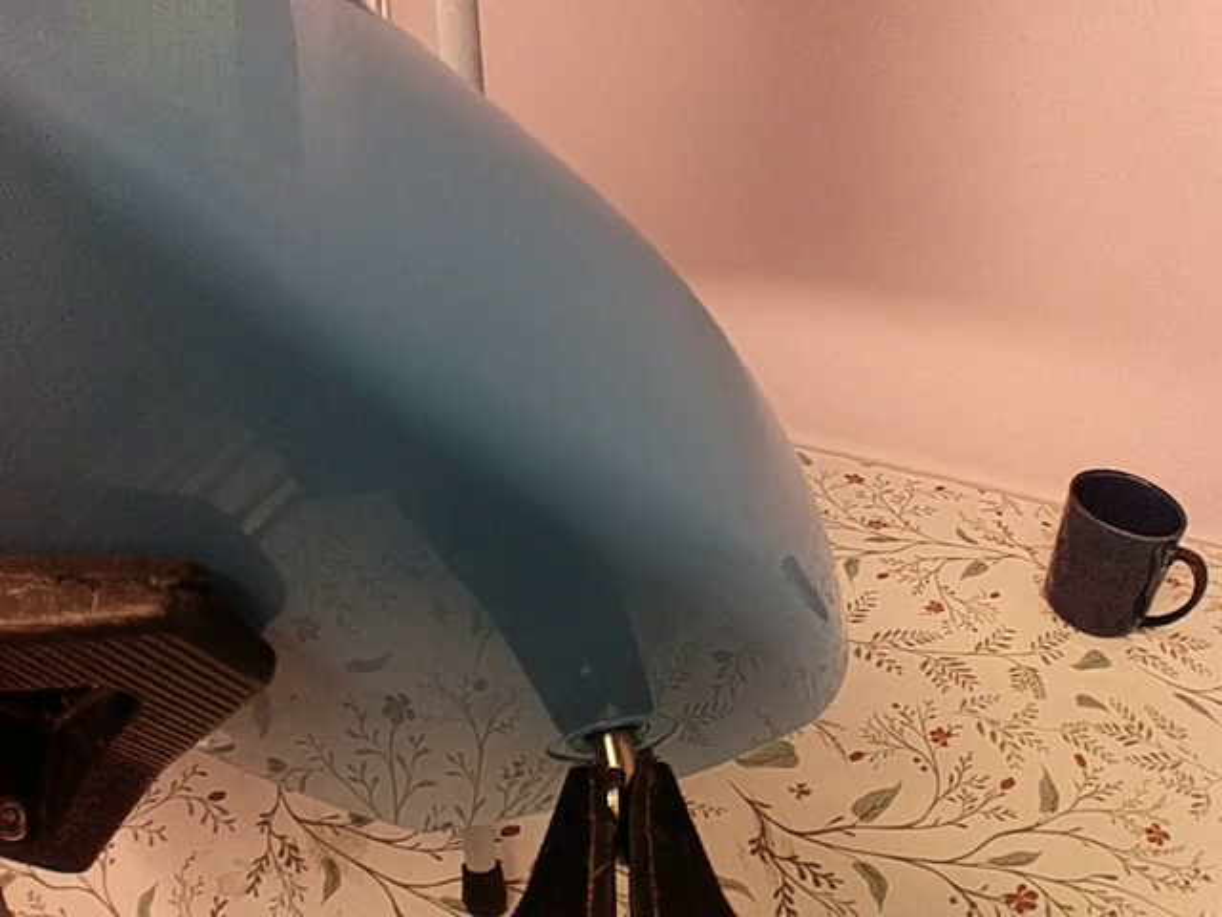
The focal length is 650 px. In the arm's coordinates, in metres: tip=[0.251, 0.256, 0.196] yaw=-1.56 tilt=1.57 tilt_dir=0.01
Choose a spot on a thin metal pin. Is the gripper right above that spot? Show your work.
Thin metal pin: at (611, 751)
Going straight down, the gripper lands at: (622, 788)
Error right in the image: about -0.001 m
Error up in the image: about 0.000 m
Image right, in the arm's axes = (cos(yaw), sin(yaw)) = (cos(-1.56), sin(-1.56)) = (0.011, -1.000)
Image up, in the arm's axes = (-sin(yaw), cos(yaw)) = (1.000, 0.011)
Move = error right * image right + error up * image up = -0.001 * (0.011, -1.000) + 0.000 * (1.000, 0.011) = (0.000, 0.001) m
Target = tip + move = (0.251, 0.256) + (0.000, 0.001) = (0.251, 0.257) m
Length of the move = sqrt(0.000^2 + 0.001^2) = 0.001 m
Lined up (within 0.02 m)? 0.001 < 0.02, so yes
